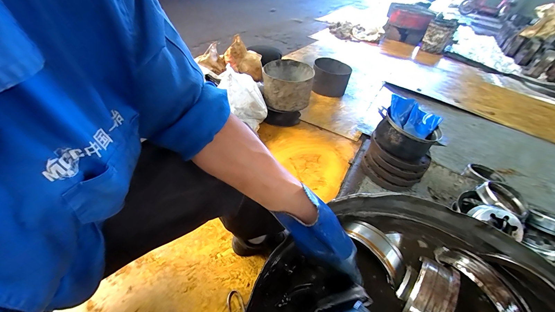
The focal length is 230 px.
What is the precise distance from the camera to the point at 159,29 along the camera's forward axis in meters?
0.25

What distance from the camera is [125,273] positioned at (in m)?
0.72

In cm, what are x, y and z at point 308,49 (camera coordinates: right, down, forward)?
(30.5, -105.5, 232.3)

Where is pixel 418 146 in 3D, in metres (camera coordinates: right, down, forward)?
(0.550, -0.039, 0.913)

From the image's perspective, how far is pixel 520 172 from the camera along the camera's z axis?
1240 mm

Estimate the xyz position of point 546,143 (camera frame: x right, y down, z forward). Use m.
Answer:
(1.696, -0.077, 1.472)

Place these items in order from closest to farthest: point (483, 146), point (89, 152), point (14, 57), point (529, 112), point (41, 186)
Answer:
1. point (14, 57)
2. point (41, 186)
3. point (89, 152)
4. point (483, 146)
5. point (529, 112)

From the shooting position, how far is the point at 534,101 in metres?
1.92

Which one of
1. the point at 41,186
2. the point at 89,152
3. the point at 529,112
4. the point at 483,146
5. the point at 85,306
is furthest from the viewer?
the point at 529,112

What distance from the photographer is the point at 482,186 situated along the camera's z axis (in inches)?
38.11

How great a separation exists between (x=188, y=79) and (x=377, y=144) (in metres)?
0.92

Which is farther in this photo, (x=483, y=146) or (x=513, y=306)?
(x=483, y=146)

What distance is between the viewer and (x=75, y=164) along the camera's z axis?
0.680 feet

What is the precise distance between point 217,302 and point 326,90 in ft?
4.89

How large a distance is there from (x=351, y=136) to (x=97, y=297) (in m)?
1.30

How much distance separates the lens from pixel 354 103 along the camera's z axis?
1704 millimetres

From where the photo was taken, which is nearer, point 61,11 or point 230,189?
point 61,11

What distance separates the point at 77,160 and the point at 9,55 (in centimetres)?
9.2

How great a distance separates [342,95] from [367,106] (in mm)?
199

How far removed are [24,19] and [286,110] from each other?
1.19 metres

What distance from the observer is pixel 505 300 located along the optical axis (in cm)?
37.7

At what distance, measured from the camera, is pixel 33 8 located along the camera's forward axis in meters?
0.17

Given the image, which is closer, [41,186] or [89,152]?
[41,186]
